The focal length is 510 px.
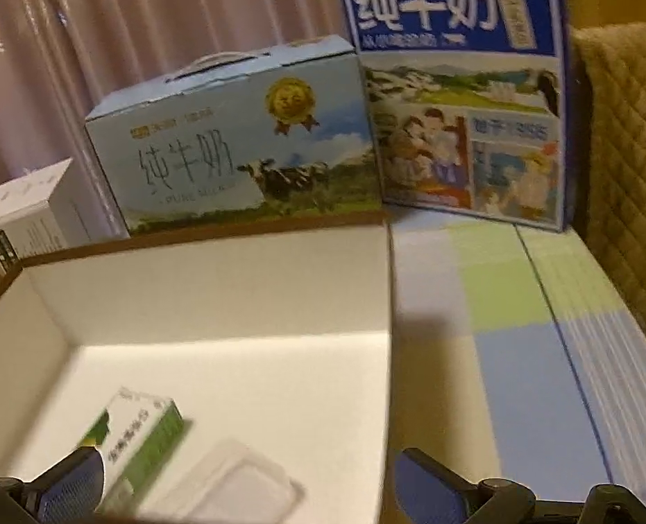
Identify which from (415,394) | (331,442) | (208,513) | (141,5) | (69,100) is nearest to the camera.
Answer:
(208,513)

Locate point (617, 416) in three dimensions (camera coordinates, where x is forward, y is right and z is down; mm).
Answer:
(322, 218, 102)

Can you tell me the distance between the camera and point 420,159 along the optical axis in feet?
1.846

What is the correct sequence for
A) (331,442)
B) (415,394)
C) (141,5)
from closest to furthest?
(331,442) → (415,394) → (141,5)

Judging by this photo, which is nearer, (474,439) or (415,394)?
(474,439)

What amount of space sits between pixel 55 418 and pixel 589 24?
0.728m

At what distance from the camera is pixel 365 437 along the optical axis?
0.349 metres

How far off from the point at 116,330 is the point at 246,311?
0.452ft

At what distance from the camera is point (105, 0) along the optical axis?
48.97 inches

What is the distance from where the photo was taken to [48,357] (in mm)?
455

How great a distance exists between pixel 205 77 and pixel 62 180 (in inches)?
8.73

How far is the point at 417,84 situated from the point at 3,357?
1.575ft

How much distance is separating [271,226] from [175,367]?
0.160m

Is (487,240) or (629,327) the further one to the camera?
(487,240)

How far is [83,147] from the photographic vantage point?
1422 mm

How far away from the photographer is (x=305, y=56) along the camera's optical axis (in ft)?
1.558

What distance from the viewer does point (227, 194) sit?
0.529 metres

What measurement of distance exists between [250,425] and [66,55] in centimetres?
132.7

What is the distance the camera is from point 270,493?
321 millimetres

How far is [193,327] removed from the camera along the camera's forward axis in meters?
0.455

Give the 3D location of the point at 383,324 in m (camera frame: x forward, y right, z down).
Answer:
(0.431, 0.051, 0.052)

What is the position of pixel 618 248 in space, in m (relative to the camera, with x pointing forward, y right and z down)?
(0.604, 0.390, -0.030)

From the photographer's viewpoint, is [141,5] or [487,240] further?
[141,5]
